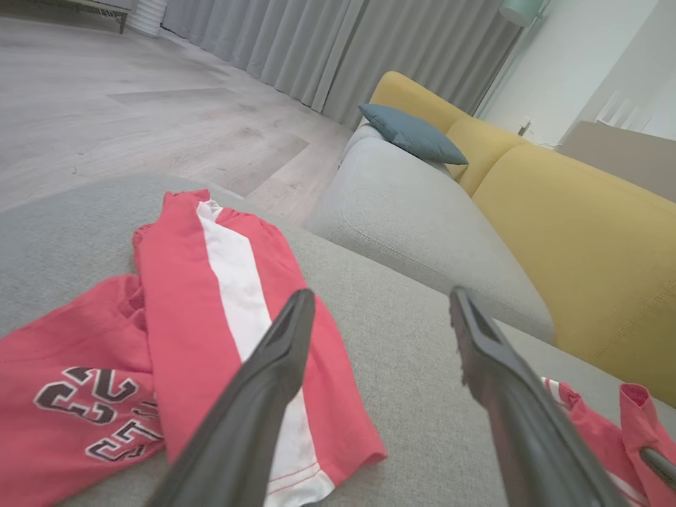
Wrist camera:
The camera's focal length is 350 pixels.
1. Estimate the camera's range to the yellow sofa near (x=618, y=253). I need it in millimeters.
674
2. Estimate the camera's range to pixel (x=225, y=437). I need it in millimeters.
62
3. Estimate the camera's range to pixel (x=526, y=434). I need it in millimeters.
57
